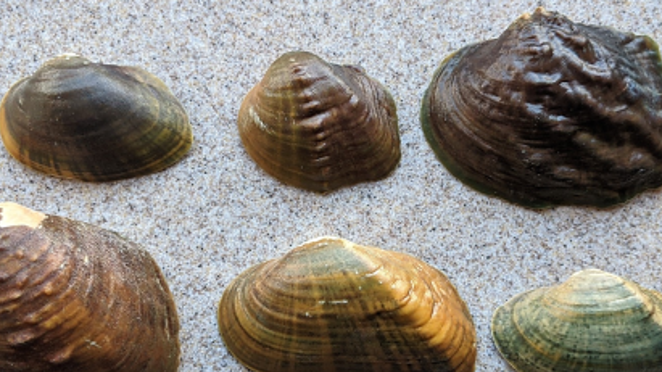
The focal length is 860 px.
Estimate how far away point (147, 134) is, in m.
0.277
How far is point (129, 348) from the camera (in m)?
0.250
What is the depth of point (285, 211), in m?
0.282
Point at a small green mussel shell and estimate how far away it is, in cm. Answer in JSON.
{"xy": [595, 335], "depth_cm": 25.6}
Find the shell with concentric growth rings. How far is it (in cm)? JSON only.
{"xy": [347, 316], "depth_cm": 24.9}
